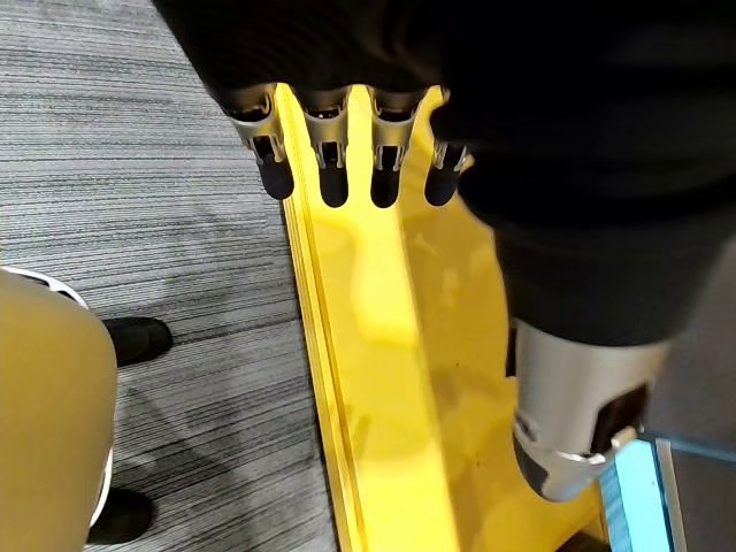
* **the surface at <285, 395> camera distance (inches):** 22.1
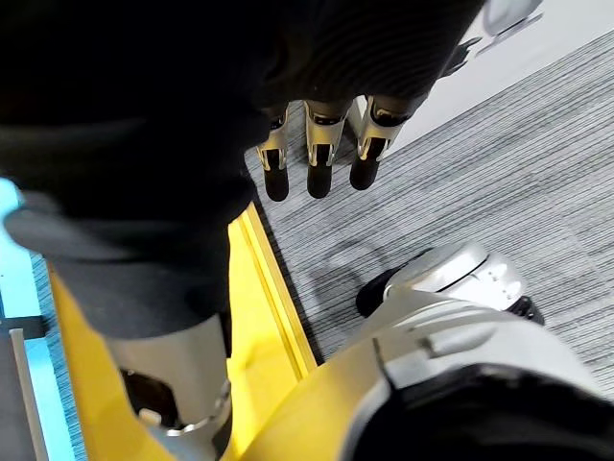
* **the surface at <561, 380> camera distance (inches):** 3.4
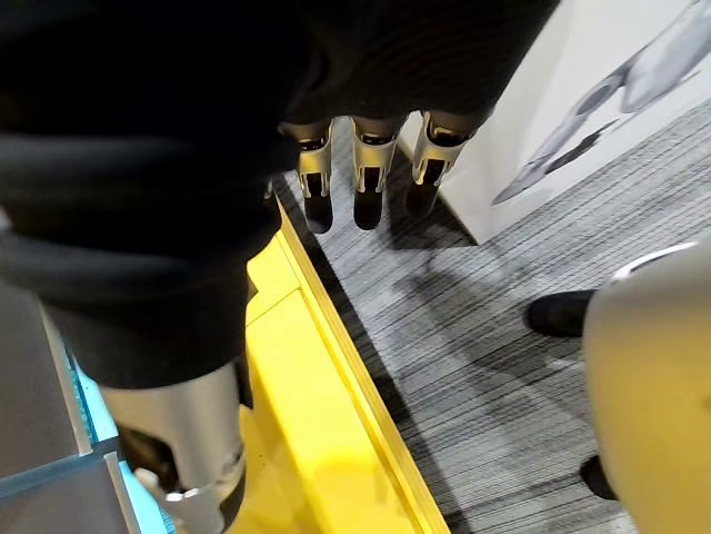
* **the surface at <633, 52> camera distance (inches):** 7.8
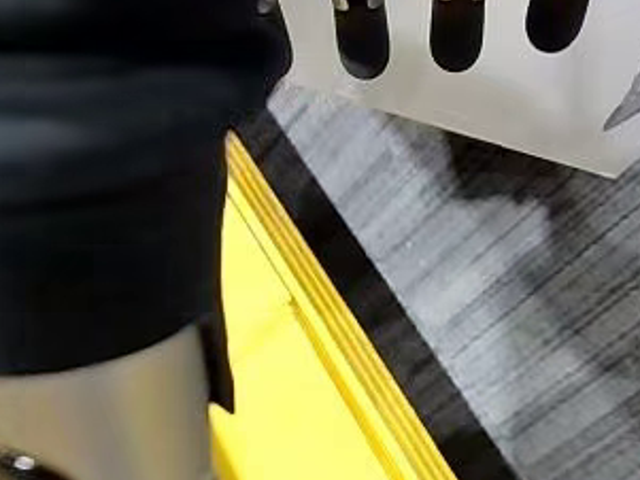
* **the surface at <98, 383> camera distance (inches):** 2.7
